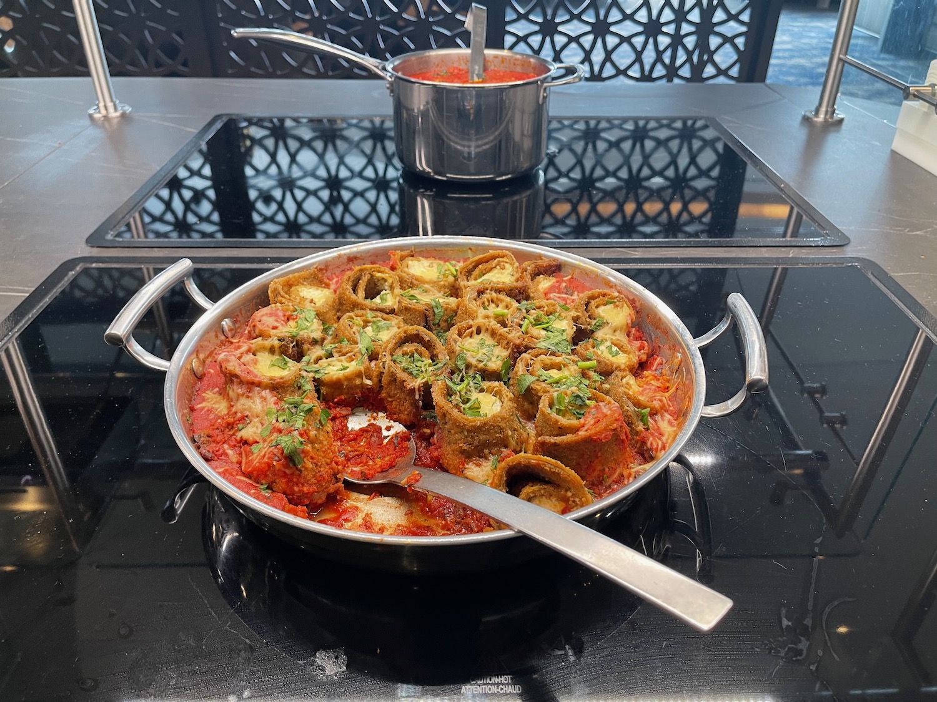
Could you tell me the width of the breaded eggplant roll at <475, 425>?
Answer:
0.053 metres
